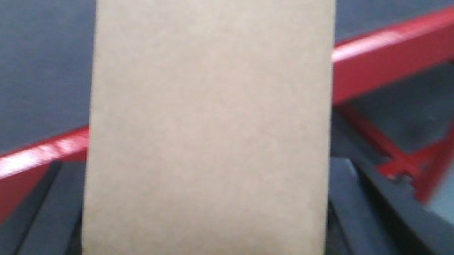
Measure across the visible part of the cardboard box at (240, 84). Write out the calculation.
True size ≈ 4.7 cm
Edges: (92, 78), (331, 88)
Size in the image = sqrt((331 - 92)^2 + (88 - 78)^2) = 239 px
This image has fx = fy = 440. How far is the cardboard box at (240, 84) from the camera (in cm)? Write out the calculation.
Depth = focal length * true size / size in the image = 440 * 4.7 / 239 = 8.7 cm
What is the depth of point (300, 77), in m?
0.084
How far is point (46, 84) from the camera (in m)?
0.534
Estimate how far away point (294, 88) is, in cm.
8.3
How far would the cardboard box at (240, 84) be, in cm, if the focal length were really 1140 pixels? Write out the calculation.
Depth = focal length * true size / size in the image = 1140 * 4.7 / 239 = 22.4 cm
